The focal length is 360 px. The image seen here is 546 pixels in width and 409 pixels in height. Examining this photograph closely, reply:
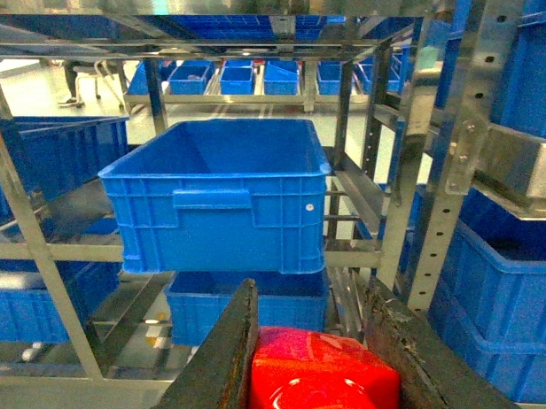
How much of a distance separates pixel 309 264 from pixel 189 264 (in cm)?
18.5

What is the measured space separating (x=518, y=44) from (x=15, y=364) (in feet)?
4.17

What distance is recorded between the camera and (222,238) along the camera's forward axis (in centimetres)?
52.6

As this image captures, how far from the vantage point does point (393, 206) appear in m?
0.59

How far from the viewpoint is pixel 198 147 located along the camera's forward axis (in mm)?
896

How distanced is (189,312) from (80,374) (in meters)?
0.31

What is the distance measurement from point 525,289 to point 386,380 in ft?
2.22

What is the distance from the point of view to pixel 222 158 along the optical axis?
903mm

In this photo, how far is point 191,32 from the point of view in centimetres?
74.0

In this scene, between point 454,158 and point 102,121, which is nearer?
point 454,158

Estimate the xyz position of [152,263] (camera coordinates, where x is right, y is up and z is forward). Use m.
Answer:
(-0.185, -0.091, 0.550)

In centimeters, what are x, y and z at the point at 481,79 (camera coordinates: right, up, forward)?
(30.2, 18.2, 51.5)

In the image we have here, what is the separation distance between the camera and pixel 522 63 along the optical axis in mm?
497

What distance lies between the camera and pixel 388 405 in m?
0.06

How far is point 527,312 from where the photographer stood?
613 millimetres

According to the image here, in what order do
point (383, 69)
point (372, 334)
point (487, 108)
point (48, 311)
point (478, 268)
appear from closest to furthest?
point (372, 334)
point (487, 108)
point (478, 268)
point (48, 311)
point (383, 69)

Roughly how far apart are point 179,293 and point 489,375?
70.7cm

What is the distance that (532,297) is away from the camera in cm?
59.7

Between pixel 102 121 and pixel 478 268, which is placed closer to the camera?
pixel 478 268

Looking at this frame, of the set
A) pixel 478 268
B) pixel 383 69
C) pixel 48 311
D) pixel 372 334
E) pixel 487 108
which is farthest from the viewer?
pixel 383 69

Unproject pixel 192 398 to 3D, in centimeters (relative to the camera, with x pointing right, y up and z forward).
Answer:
(-1.4, -3.3, 6.0)

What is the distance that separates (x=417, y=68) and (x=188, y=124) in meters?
0.56

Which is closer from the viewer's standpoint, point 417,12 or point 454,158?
point 417,12
